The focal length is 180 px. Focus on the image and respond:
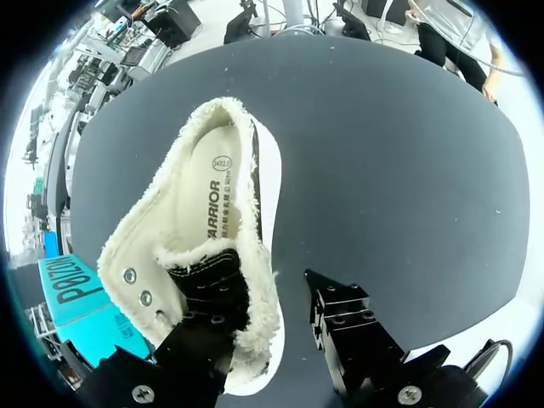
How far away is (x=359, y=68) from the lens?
131 millimetres

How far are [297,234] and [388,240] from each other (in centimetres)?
7.9

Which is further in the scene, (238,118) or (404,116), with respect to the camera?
(404,116)

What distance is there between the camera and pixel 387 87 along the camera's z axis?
12.6 cm

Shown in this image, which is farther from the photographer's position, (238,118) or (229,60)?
(229,60)

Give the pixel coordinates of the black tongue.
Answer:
[213,290]

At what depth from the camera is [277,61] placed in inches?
5.71

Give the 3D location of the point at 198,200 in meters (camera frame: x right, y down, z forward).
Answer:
(-0.048, -0.005, 0.103)

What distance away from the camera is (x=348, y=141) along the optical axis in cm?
13.4

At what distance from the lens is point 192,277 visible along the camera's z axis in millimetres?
77

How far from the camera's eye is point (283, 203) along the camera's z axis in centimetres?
14.3

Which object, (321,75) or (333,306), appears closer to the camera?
(333,306)

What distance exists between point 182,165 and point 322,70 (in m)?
0.16

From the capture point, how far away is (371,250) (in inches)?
5.12

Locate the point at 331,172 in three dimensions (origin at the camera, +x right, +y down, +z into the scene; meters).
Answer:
(0.043, -0.029, 0.137)

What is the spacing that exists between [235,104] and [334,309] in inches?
5.16

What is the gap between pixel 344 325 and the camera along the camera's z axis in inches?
2.49

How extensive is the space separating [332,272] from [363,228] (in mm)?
43
